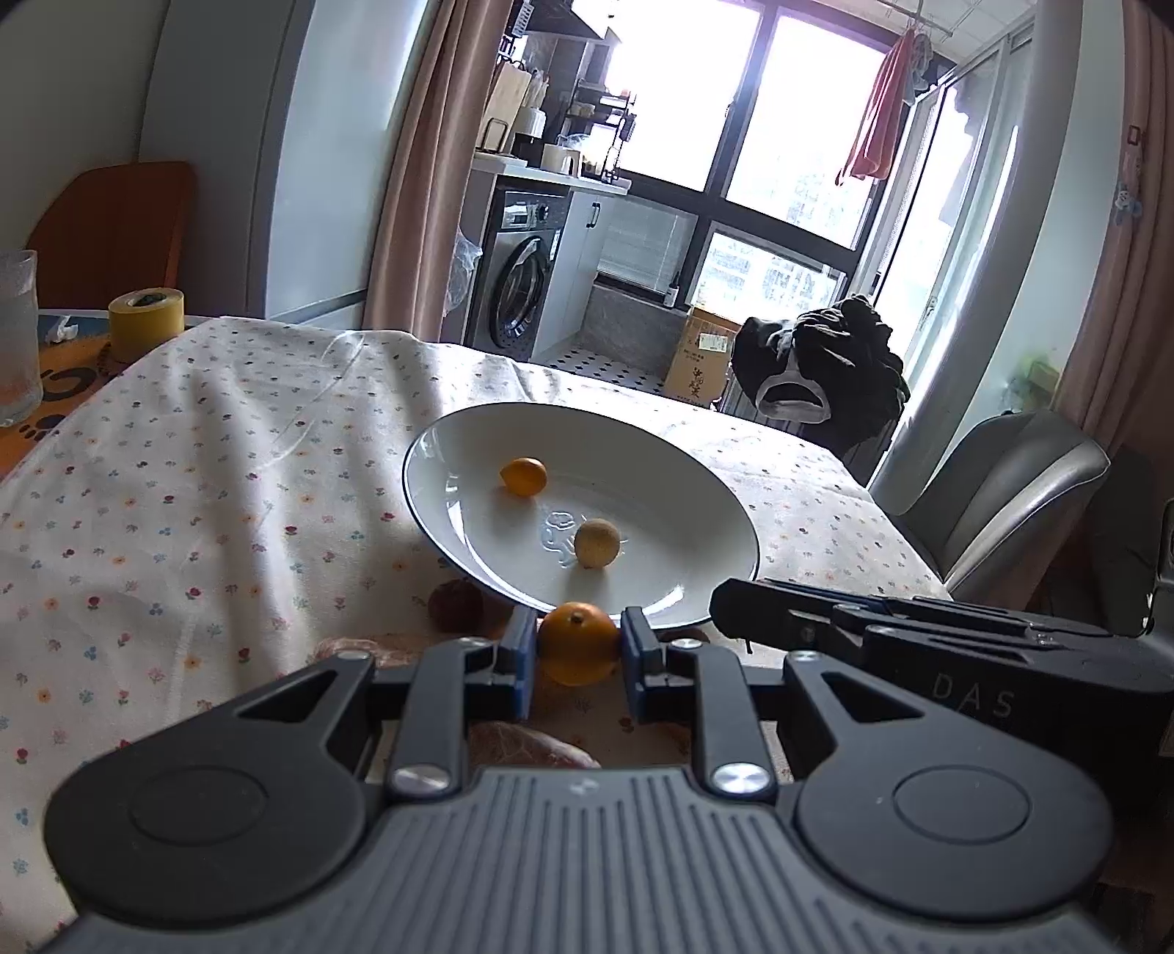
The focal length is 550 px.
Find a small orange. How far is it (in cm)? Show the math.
Pixel: (523, 475)
Endpoints: (500, 477), (547, 477)
Apparent size = 547 - 500 = 47 px
Physical size ≈ 2.8 cm
Depth = focal length * physical size / apparent size = 550 * 2.8 / 47 = 32.8 cm
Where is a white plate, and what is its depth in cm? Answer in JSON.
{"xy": [687, 534], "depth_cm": 34.1}
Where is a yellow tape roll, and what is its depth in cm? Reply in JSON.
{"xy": [144, 319], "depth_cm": 34.6}
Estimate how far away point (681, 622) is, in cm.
23.8
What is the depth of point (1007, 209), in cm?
84.5
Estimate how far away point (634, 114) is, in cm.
222.8
